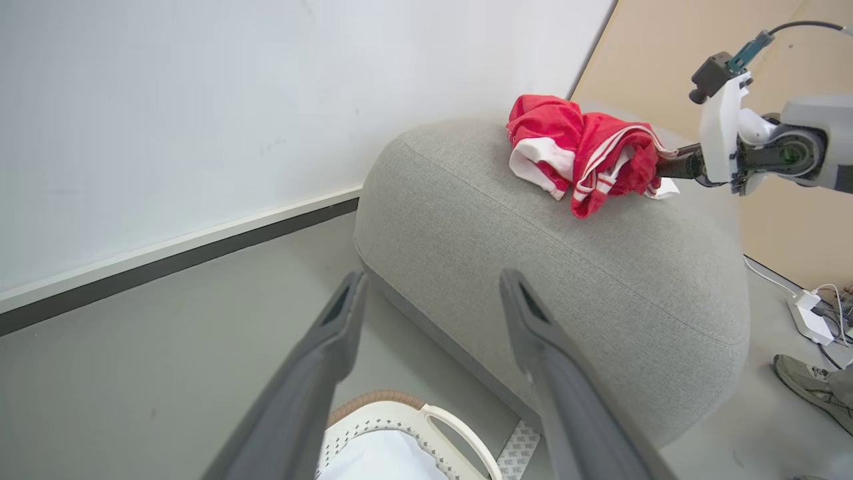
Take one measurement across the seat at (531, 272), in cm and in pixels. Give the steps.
Physical size ≈ 54.5 cm
Edges: (357, 212), (747, 348)
Size in pixels = √((747 − 357)² + (348 − 212)²) = 413 px
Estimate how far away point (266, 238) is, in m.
0.689
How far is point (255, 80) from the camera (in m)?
0.495
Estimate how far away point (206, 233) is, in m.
0.573
